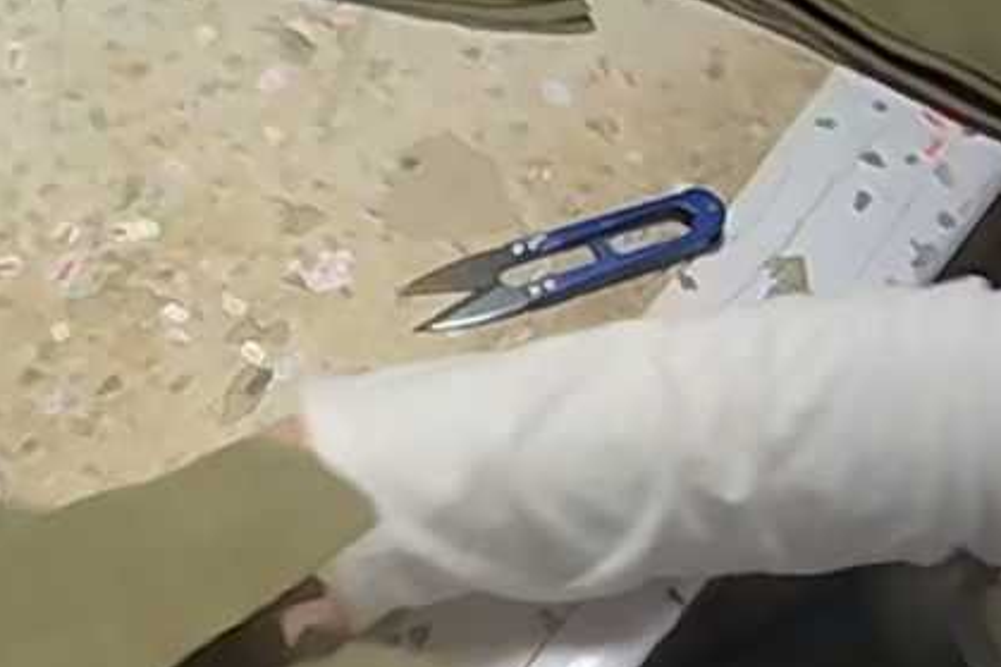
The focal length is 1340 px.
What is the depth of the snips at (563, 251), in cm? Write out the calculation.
Edges: (401, 297), (723, 199)
Physical size ≈ 10.7 cm
Apparent size = √((723 - 401)² + (297 - 199)²) = 337 px
Depth = focal length × physical size / apparent size = 1340 × 10.7 / 337 = 42.5 cm
